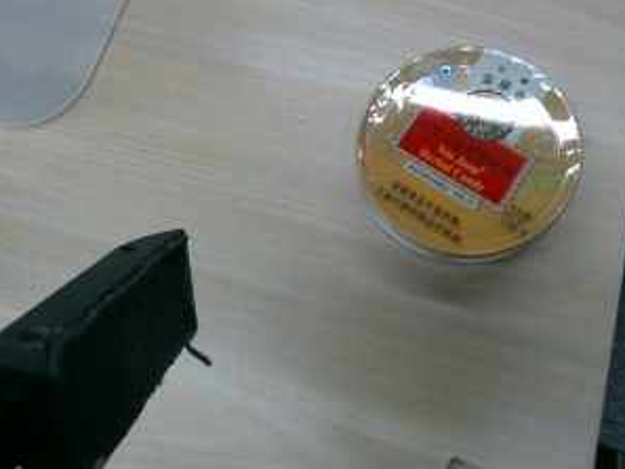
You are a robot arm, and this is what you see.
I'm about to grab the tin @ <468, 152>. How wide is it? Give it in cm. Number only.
7
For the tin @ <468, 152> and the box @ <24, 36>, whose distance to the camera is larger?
box
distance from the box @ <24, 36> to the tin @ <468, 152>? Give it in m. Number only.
0.19
